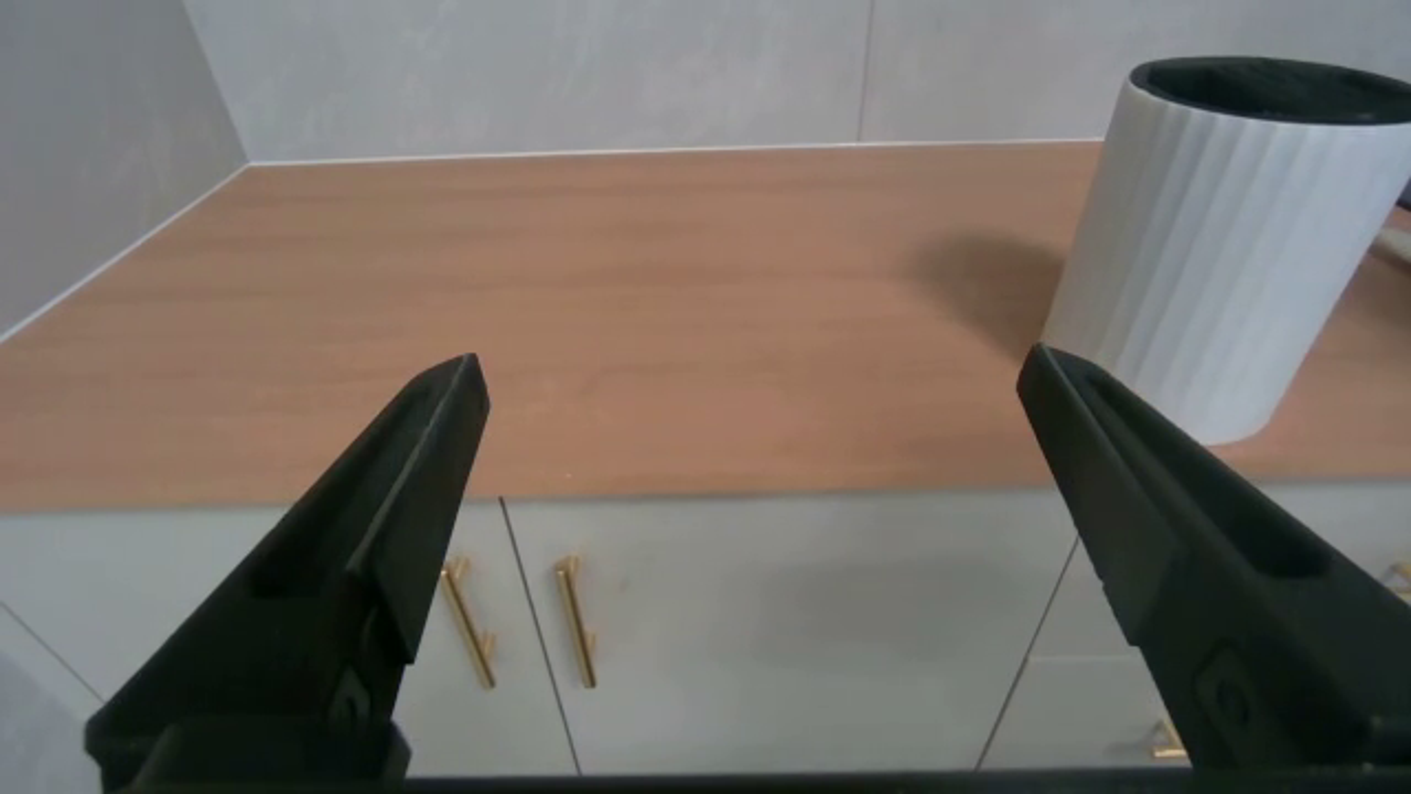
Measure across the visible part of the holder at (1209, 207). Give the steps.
Real size ~ 15.3 cm
Edges: (1103, 145), (1345, 286)
Size in the image = sqrt((1345 - 1103)**2 + (286 - 145)**2) = 280 px
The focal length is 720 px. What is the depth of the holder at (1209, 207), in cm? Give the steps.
Depth = focal length * real size / size in the image = 720 * 15.3 / 280 = 39.3 cm
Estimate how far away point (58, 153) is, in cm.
65.0
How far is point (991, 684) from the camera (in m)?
0.647
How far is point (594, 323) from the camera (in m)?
0.590
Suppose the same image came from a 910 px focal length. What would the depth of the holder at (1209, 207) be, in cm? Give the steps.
Depth = focal length * real size / size in the image = 910 * 15.3 / 280 = 49.7 cm
